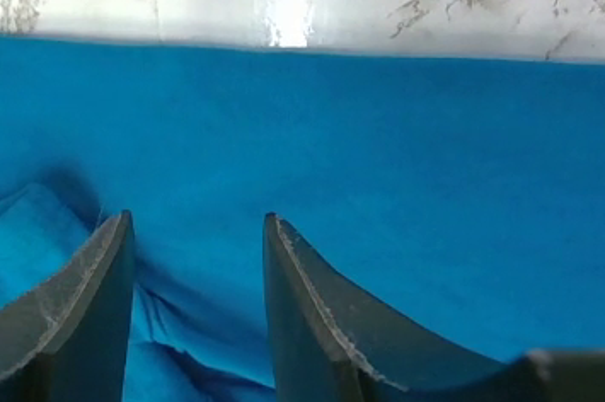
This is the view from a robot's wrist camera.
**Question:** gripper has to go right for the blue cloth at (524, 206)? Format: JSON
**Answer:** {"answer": true}

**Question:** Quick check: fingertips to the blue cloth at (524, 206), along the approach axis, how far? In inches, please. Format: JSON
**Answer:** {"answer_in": 1.1}

